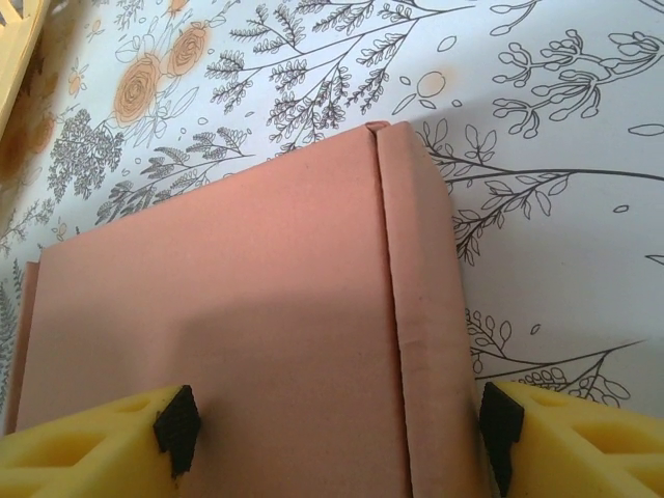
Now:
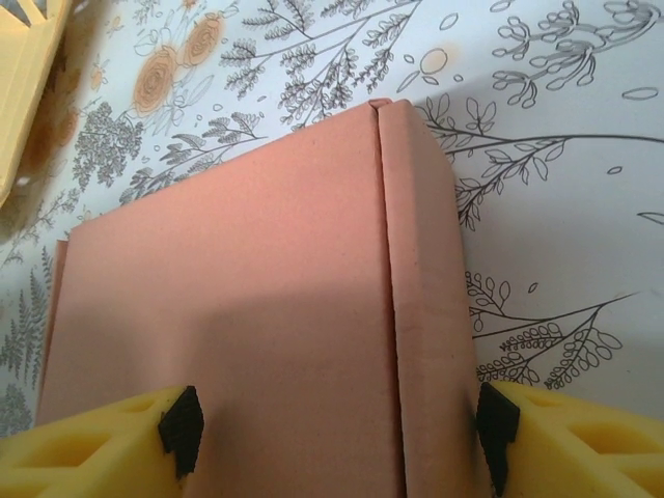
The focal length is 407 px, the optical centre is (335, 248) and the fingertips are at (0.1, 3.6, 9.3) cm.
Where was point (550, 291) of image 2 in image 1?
[553, 333]
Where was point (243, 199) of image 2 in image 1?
[232, 224]
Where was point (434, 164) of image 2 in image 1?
[435, 191]
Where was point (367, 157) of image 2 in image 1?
[366, 183]
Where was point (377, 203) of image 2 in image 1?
[378, 234]
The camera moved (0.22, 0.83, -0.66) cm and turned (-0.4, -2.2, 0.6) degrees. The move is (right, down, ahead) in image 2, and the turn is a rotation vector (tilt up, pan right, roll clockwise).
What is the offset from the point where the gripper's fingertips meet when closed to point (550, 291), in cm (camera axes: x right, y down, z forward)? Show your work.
Same point in image 1: (553, 333)
Lens distortion: small
With the camera's turn undone = (553, 333) rotated by (0.4, 2.2, -0.6) degrees = (574, 329)
Shift in y = 329 − 291 = 38 px
Pixels from centre = 329 − 248 = 81 px
Depth = (focal length × move down − pixels from centre × move ahead) / shift = (407 × 0.83 − 81 × (-0.66)) / 38 = (337.81 − (-53.46)) / 38 = 391.27 / 38 = 10.3 cm
Right of the camera = (x − centre x) × depth / focal length = (550 − 335) × 10.3 / 407 = 5.4 cm
Down from the camera = (y − centre y) × depth / focal length = (291 − 248) × 10.3 / 407 = 1.1 cm
Offset = (right, down, depth) − fingertips = (5.4, 1.1, 10.3) − (0.1, 3.6, 9.3) = (5.3, -2.5, 1.0) cm
Would the fingertips close on that exact spot? no
